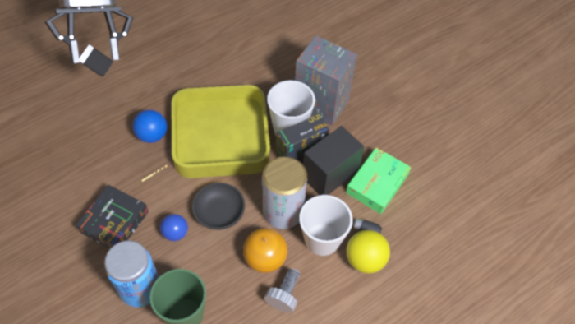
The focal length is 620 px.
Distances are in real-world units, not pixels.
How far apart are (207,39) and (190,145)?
0.811 ft

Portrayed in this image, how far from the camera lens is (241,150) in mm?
1081

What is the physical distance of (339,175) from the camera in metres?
1.013

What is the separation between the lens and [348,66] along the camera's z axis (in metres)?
1.025

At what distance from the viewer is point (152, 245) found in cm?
98.6

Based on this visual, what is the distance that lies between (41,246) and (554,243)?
2.699 ft

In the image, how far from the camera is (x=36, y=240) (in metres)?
0.985

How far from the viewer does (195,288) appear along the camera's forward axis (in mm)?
897

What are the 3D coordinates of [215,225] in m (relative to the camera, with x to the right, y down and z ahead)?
(-0.116, 0.102, 1.000)

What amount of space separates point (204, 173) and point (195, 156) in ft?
0.147

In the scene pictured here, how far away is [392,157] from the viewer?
1.053 meters

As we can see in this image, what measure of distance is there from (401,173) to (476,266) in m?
0.193

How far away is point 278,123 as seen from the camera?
104.7 cm

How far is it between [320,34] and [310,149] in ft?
1.104

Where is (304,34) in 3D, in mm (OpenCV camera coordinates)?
(33, -252, 1233)

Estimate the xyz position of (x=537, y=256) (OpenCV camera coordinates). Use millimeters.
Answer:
(405, 152, 993)

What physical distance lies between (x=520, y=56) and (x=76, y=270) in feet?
2.972

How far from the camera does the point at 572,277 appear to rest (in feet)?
3.200
